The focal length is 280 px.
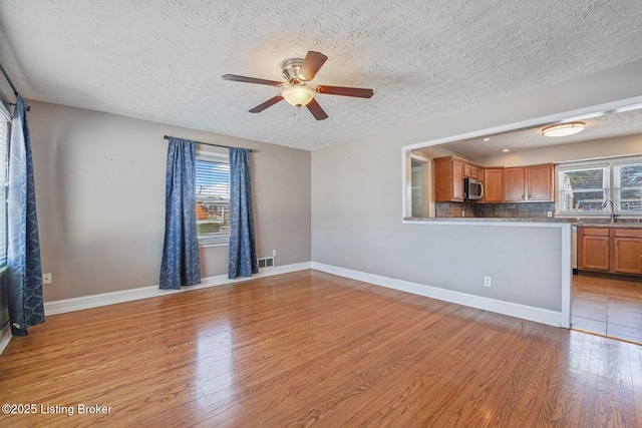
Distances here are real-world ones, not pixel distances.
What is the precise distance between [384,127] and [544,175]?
388 centimetres

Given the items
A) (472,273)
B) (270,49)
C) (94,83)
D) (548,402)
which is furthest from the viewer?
(472,273)

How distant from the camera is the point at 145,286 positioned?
13.1 feet

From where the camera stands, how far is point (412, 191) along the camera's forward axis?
509 cm

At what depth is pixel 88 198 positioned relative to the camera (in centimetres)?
358

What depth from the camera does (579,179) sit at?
5586 millimetres

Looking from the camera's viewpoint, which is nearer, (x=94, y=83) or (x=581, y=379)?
(x=581, y=379)

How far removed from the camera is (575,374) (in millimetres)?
2055

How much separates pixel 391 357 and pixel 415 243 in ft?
7.08

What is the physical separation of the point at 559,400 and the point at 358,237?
344cm

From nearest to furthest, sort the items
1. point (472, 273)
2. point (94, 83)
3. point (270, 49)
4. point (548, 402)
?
point (548, 402)
point (270, 49)
point (94, 83)
point (472, 273)

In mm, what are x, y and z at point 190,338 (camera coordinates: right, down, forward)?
(-1257, 1195, 2688)

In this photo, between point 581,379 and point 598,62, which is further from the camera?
point 598,62

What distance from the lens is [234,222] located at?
15.6ft

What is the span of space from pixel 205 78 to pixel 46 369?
9.14ft

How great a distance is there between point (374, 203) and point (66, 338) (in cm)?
416

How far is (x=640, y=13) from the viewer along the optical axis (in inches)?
74.0

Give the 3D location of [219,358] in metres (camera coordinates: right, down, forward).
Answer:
(-0.84, 1.20, 2.32)

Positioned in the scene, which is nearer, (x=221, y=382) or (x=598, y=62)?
(x=221, y=382)

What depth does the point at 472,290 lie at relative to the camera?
3572 mm

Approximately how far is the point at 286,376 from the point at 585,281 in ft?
17.9

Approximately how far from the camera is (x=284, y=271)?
5.49 m

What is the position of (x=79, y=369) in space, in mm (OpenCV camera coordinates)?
(-1861, 1199, 2158)
